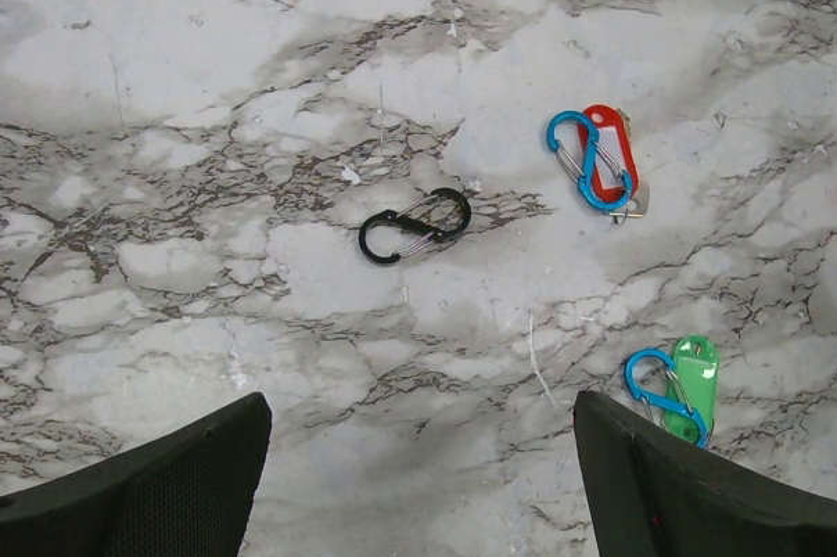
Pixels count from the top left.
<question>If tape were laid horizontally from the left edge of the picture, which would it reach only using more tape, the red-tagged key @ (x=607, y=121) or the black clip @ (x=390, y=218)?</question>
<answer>the red-tagged key</answer>
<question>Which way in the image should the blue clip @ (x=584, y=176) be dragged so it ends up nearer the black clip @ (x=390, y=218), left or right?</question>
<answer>left</answer>
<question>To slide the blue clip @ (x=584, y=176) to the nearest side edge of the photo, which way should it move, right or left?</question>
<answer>right</answer>
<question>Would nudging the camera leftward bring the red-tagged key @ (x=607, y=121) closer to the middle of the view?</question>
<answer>no</answer>
